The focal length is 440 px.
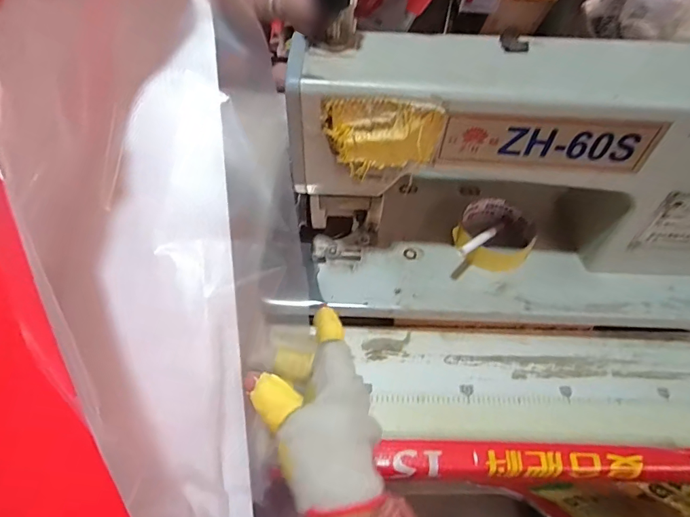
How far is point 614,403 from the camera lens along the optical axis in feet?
1.436

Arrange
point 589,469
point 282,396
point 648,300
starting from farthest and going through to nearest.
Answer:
point 648,300
point 589,469
point 282,396

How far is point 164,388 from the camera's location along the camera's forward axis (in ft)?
1.003

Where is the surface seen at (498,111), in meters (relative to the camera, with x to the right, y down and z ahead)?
(0.114, -0.109, 0.326)

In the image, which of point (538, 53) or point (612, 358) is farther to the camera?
point (612, 358)

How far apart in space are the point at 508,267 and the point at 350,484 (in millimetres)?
285

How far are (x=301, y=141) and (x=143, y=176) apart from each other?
0.405ft

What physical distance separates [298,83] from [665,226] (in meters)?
0.361

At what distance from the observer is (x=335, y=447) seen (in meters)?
0.276

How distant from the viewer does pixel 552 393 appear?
443 mm

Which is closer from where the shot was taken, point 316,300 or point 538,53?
point 538,53

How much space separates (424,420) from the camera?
42.1cm

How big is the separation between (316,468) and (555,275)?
0.323 meters

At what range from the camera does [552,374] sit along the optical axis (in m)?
0.453

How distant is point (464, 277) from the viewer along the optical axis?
1.496 ft

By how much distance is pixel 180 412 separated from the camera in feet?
1.017

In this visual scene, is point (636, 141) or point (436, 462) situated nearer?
point (636, 141)

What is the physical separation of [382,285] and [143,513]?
273 mm

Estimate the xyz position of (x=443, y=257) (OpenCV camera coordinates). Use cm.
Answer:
(10.6, -0.1, 47.1)

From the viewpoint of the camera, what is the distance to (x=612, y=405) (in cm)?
43.7

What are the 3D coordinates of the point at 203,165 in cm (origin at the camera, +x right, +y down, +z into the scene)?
(-9.7, -6.3, 30.0)

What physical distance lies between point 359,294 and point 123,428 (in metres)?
0.233

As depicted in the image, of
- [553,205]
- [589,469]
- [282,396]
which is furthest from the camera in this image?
[553,205]
